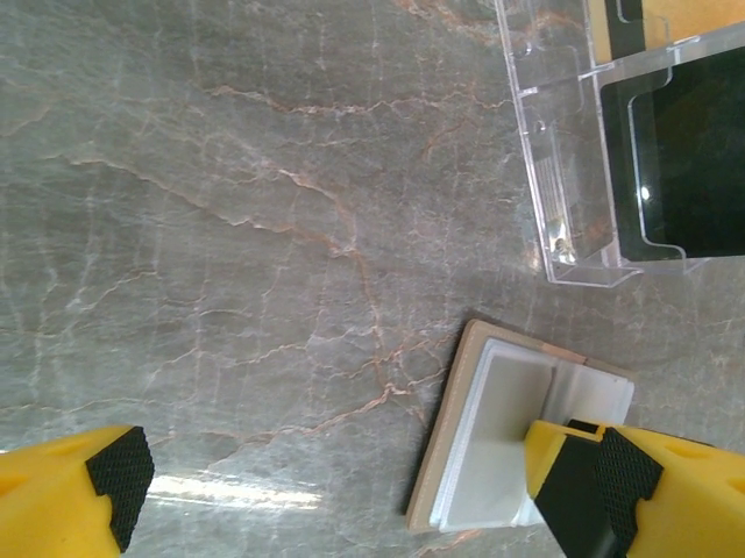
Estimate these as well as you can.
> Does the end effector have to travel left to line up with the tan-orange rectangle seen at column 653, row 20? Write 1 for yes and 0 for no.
0
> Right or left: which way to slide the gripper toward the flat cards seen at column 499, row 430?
right
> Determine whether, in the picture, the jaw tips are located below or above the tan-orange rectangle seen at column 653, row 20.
below
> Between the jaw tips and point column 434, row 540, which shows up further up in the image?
the jaw tips
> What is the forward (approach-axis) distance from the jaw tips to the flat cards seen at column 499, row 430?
10.7 cm
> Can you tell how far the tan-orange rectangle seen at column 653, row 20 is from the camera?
18.5 cm
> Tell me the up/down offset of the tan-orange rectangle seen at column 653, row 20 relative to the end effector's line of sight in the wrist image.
up 8.7 cm
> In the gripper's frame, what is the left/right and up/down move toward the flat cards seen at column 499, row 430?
right 6.5 cm, down 9.8 cm
